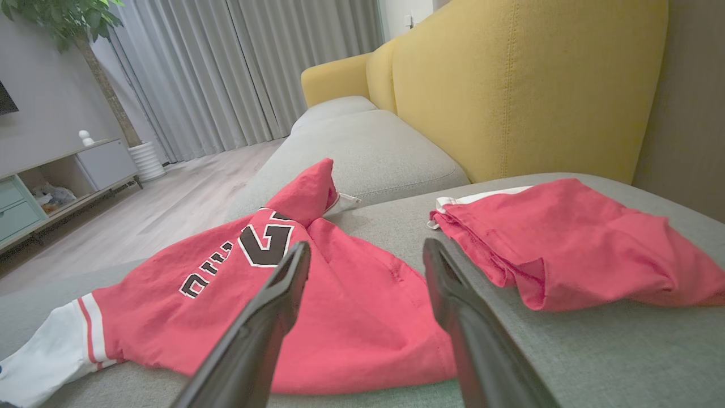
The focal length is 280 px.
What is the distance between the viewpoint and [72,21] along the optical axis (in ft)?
7.109

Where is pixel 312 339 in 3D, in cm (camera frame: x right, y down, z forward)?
(-3.4, 7.6, 18.9)

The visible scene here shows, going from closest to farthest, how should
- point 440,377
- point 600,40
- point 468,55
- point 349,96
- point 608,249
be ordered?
point 440,377 < point 608,249 < point 600,40 < point 468,55 < point 349,96

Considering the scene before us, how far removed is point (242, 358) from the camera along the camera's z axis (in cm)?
6.5

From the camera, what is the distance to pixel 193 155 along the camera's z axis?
3508mm

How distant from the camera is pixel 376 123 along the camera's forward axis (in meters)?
1.038

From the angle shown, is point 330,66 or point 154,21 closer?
point 330,66

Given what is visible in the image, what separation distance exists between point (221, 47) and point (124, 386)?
377.1 cm

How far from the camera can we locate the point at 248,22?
2.935m

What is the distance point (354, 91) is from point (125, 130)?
2.293 meters

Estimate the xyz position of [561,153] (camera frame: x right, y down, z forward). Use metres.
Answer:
(0.362, -0.134, 0.503)

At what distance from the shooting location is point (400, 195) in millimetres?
562

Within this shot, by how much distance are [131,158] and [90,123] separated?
0.564 metres

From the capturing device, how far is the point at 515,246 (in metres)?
0.191

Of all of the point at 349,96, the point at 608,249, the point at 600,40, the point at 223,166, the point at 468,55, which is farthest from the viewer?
the point at 223,166

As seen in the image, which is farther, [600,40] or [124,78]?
[124,78]

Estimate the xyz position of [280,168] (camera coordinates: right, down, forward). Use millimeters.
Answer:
(-221, -156, 747)

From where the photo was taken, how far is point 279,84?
323.0 cm

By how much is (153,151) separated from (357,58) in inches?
89.62

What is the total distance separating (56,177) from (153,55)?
1.795 m

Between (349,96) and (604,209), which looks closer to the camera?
(604,209)

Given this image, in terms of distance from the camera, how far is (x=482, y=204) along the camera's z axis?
0.836ft

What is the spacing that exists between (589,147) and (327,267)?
1.798 feet
